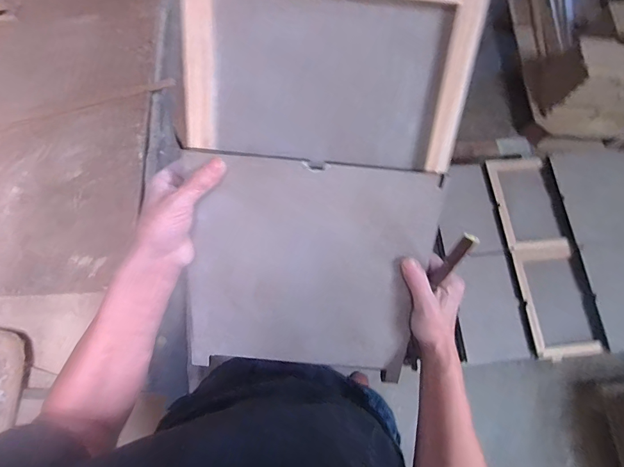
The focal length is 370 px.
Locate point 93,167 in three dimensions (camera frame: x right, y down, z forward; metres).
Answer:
(-0.468, -0.142, 0.785)

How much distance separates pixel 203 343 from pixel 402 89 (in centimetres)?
37.2

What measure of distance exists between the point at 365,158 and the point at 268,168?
11.0 cm

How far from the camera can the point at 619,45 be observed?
1357 mm

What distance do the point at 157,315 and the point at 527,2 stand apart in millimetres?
2143

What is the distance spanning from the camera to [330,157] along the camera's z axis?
407mm

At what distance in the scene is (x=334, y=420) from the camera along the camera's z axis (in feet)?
1.502

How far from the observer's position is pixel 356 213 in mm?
407

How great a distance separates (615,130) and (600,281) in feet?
2.551

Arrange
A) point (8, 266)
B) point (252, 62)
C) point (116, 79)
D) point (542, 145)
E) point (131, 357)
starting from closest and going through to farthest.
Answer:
point (252, 62) < point (131, 357) < point (8, 266) < point (116, 79) < point (542, 145)

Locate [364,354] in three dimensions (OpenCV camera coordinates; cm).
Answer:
(6.9, 16.1, 48.4)

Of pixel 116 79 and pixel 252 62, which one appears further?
pixel 116 79

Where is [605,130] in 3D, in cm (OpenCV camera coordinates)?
(122.6, -43.3, 152.9)

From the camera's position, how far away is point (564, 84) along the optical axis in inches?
56.56

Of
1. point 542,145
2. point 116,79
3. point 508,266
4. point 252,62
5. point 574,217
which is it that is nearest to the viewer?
point 252,62

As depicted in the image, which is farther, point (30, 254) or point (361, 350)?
point (30, 254)

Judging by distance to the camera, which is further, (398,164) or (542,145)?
(542,145)

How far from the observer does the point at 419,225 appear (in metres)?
0.410

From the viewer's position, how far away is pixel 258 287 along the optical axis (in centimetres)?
43.7

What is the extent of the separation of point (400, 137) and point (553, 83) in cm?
149.2

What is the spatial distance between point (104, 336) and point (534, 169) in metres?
1.128

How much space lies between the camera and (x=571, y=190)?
1.234 metres

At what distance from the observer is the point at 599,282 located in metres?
1.150
